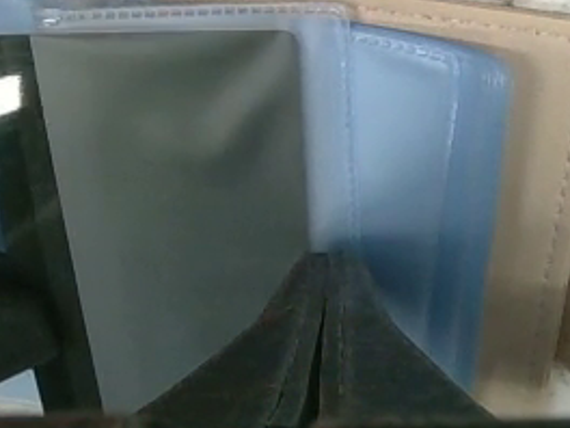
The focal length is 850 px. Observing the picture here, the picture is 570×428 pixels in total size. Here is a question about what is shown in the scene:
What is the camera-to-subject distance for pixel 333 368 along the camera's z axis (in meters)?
0.09

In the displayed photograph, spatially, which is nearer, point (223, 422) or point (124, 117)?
point (223, 422)

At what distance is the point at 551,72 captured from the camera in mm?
124

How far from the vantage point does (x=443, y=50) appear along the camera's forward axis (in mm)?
127

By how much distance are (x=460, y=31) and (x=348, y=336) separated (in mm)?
53

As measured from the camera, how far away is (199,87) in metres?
0.14

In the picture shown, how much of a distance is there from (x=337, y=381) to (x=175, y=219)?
6.4 cm

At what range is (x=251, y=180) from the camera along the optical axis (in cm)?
14.2

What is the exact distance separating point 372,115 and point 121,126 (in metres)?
0.04

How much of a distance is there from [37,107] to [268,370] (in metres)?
0.07

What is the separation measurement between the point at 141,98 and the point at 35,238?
1.36 inches

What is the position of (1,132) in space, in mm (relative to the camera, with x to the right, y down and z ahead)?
(-47, -14, 147)

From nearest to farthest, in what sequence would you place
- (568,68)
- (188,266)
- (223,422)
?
(223,422)
(568,68)
(188,266)

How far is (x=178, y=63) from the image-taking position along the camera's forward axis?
13.5cm

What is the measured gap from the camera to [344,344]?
0.10 metres

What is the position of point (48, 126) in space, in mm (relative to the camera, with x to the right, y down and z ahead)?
(-39, -15, 144)

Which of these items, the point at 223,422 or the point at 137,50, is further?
the point at 137,50

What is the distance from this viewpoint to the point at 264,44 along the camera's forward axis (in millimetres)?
133

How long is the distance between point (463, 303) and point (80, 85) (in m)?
0.07

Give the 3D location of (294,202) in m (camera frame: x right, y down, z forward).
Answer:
(0.002, -0.002, 0.142)

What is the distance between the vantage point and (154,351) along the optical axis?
6.27 inches

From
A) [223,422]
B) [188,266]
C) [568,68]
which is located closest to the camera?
[223,422]
